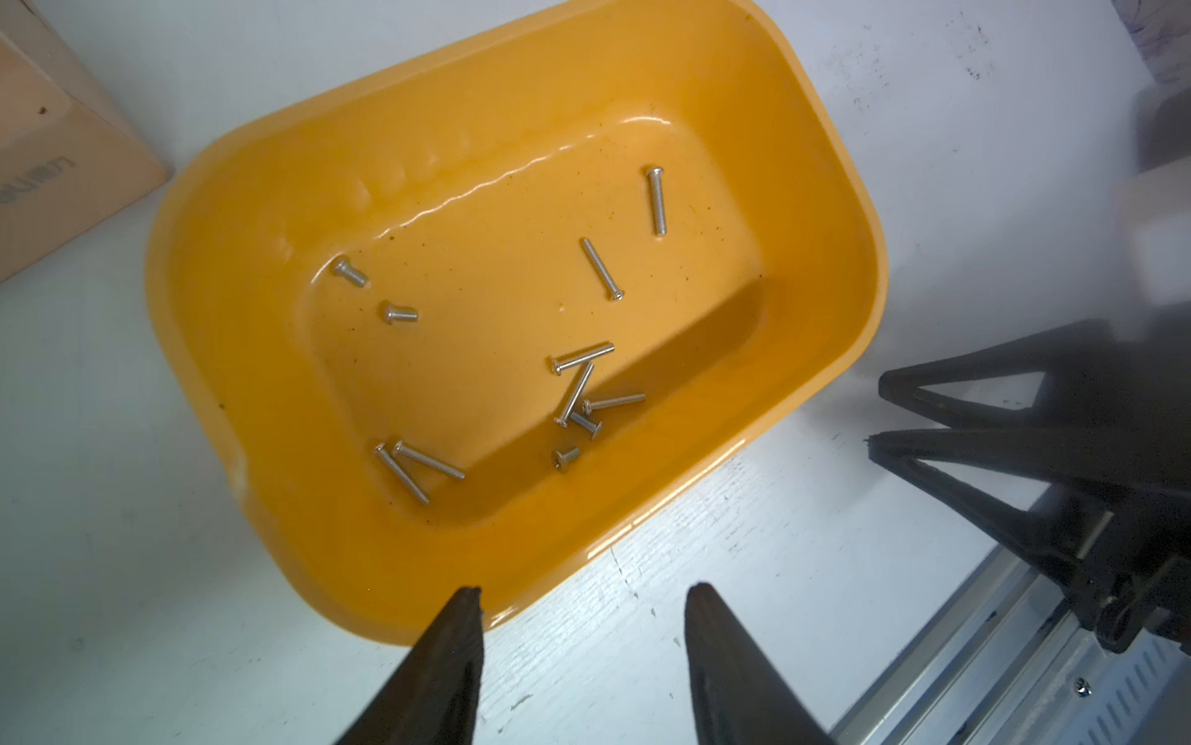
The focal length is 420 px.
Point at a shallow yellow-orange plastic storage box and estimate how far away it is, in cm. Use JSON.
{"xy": [448, 172], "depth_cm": 19.1}
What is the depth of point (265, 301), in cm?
16.3
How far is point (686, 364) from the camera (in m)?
0.22
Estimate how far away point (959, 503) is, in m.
0.19
